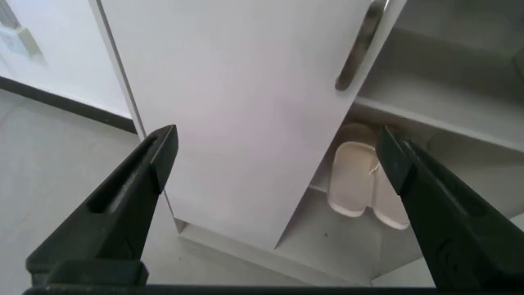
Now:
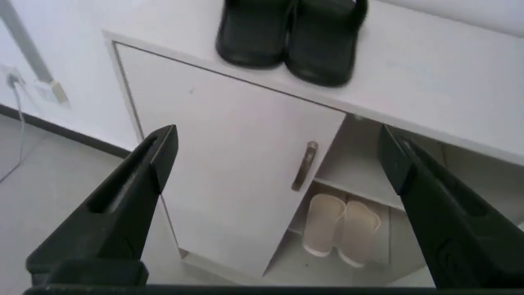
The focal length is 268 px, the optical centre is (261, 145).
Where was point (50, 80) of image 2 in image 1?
[16, 26]
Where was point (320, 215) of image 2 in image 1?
[347, 169]
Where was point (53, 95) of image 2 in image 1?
[21, 44]
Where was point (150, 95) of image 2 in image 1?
out of view
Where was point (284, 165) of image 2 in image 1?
[321, 45]
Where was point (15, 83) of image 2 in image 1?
out of view
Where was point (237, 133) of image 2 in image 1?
out of view
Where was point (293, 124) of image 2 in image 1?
out of view
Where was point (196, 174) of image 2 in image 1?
[189, 85]
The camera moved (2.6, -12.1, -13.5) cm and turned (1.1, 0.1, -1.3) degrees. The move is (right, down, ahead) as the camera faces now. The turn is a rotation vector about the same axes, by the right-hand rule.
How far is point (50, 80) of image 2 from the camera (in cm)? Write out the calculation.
Match in image 1: (16, 26)
Lens distortion: small
Without the rotation = (16, 26) rotated by (-1.1, -0.1, 1.3) degrees = (20, 26)
Shift in y = 26 - 80 = -54 px
Pixels from centre = 26 - 145 = -119 px
Depth = (focal length * move down - pixels from centre * move ahead) / shift = (268 * (-12.1) - (-119) * (-13.5)) / (-54) = (-3242.8 - 1606.5) / (-54) = -4849.3 / (-54) = 89.8 cm
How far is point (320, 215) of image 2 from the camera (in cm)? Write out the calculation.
Match in image 1: (347, 169)
Lens distortion: small
Without the rotation = (347, 169) rotated by (-1.1, -0.1, 1.3) degrees = (346, 176)
Shift in y = 176 - 215 = -39 px
Pixels from centre = 176 - 145 = 31 px
Depth = (focal length * move down - pixels from centre * move ahead) / shift = (268 * (-12.1) - 31 * (-13.5)) / (-39) = (-3242.8 - (-418.5)) / (-39) = -2824.3 / (-39) = 72.4 cm
